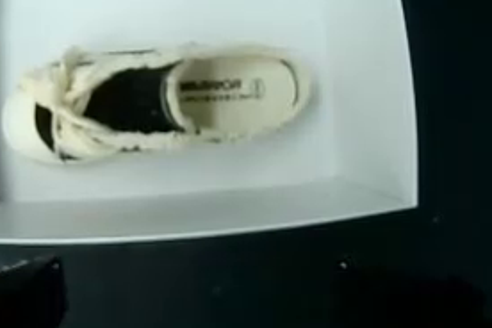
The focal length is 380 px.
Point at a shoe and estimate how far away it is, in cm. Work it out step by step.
Position in the image: (86, 106)
Edges: (152, 50), (159, 150)
Apparent size = √((159 − 152)² + (150 − 50)²) = 100 px
True size ≈ 6.8 cm
Depth = focal length × true size ÷ apparent size = 380 × 6.8 ÷ 100 = 25.8 cm
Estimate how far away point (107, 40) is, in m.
0.340
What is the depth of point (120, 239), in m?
0.208
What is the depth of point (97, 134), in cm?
25.3
